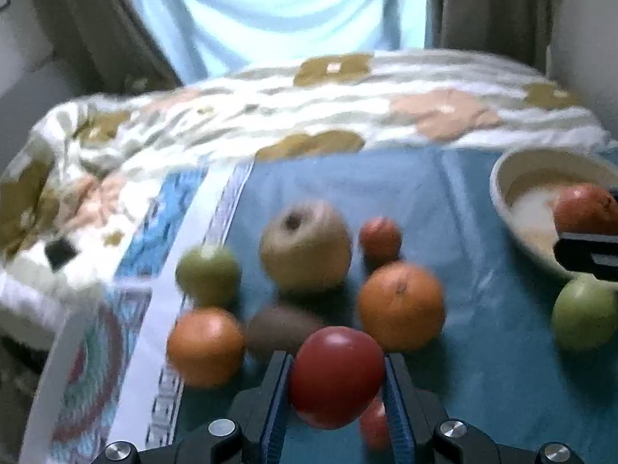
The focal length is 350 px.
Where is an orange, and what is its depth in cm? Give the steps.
Position in the image: (402, 301)
Edges: (357, 306), (444, 306)
Size in pixels = 444 − 357 = 87 px
Real size ≈ 5.7 cm
Depth = focal length × real size ÷ size in pixels = 350 × 5.7 ÷ 87 = 22.9 cm
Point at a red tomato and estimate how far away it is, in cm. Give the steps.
Position in the image: (339, 365)
Edges: (298, 352), (370, 401)
Size in pixels = √((370 − 298)² + (401 − 352)²) = 87 px
Real size ≈ 2.8 cm
Depth = focal length × real size ÷ size in pixels = 350 × 2.8 ÷ 87 = 11.3 cm
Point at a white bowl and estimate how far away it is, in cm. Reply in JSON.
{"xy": [528, 177], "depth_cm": 33.5}
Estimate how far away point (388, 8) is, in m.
1.21
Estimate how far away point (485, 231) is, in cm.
30.5
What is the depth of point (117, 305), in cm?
30.1
